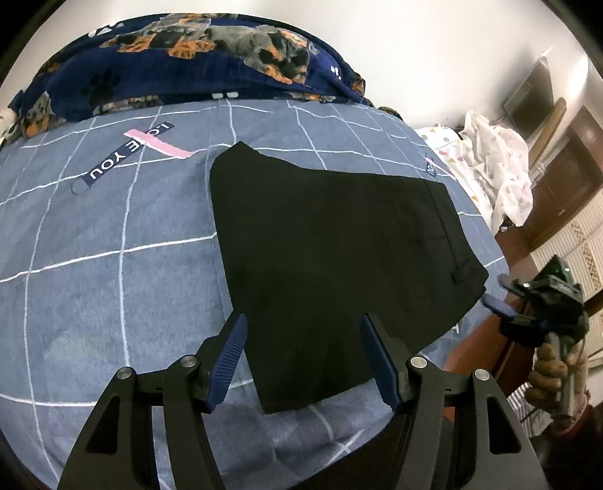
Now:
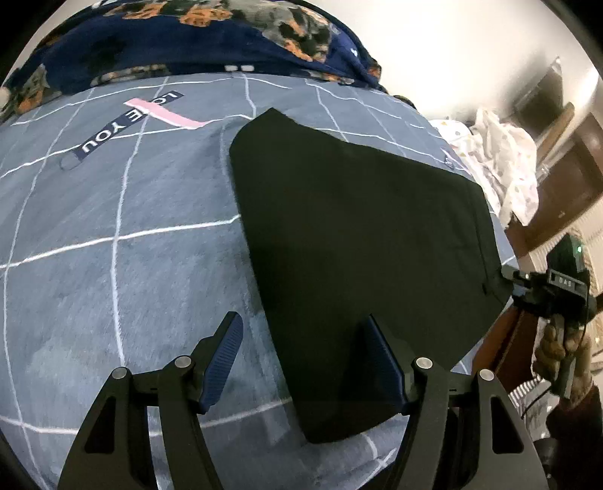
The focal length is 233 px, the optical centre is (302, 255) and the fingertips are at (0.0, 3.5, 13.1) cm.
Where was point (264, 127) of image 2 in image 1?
[233, 159]
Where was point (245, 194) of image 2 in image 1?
[222, 215]
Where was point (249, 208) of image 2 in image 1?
[223, 227]
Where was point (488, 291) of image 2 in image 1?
[458, 281]
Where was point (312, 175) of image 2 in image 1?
[275, 197]
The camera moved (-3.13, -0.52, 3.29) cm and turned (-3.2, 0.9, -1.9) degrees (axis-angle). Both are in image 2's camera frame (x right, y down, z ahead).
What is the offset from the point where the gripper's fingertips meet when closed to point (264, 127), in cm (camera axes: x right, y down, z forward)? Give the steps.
Same point in image 1: (233, 159)
Lens distortion: too large to triangulate
Estimated depth ≈ 17.5 cm
Right of the camera ≈ -3.2 cm
Down from the camera ≈ -10.9 cm
Offset = (right, down, depth) − fingertips = (-3.2, -10.9, 17.5) − (0.0, 3.5, 13.1) = (-3.2, -14.4, 4.4) cm
Between the fingers? no
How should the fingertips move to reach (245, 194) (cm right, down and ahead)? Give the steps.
Same point in image 1: (222, 215)
Lens distortion: too large to triangulate
Estimated depth ≈ 15.4 cm
Right of the camera ≈ -3.9 cm
Down from the camera ≈ -4.2 cm
Offset = (right, down, depth) − fingertips = (-3.9, -4.2, 15.4) − (0.0, 3.5, 13.1) = (-3.9, -7.7, 2.3) cm
Between the fingers? no
